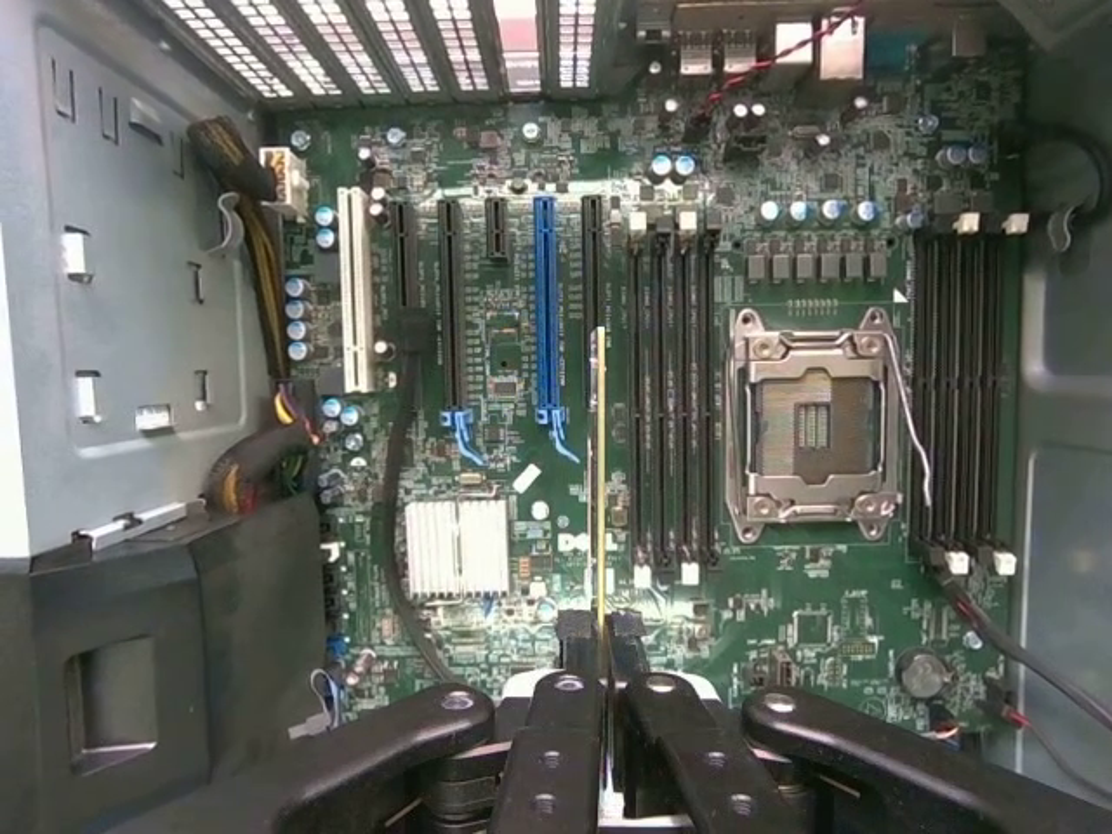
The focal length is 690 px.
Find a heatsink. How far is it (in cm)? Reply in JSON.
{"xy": [457, 544], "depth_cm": 30.3}
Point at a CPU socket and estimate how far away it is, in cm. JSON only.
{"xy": [815, 419], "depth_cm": 30.0}
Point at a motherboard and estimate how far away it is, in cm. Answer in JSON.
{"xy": [503, 261], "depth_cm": 29.9}
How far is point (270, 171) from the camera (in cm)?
26.6
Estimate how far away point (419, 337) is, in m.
0.284
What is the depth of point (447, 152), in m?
0.296
